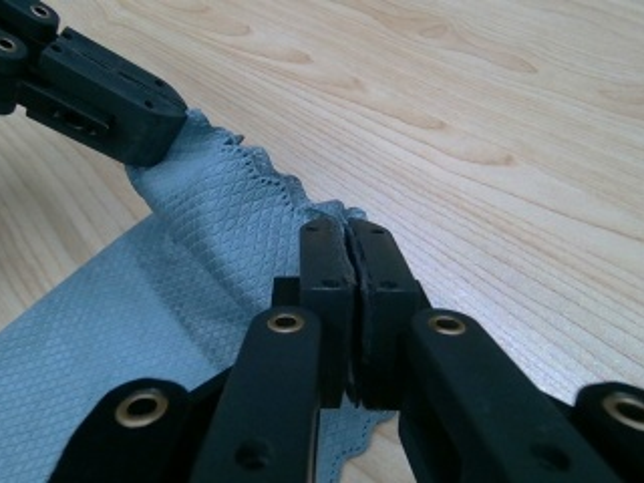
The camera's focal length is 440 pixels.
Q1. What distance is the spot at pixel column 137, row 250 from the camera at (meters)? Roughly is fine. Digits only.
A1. 0.17

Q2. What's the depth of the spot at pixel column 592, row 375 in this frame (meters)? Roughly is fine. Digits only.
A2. 0.14

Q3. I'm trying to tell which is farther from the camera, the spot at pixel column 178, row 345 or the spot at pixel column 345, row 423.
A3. spot at pixel column 178, row 345

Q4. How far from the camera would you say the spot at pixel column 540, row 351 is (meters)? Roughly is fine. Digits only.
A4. 0.14

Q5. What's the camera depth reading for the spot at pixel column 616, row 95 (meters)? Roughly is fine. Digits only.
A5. 0.20

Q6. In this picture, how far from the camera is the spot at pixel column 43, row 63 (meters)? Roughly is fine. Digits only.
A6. 0.11

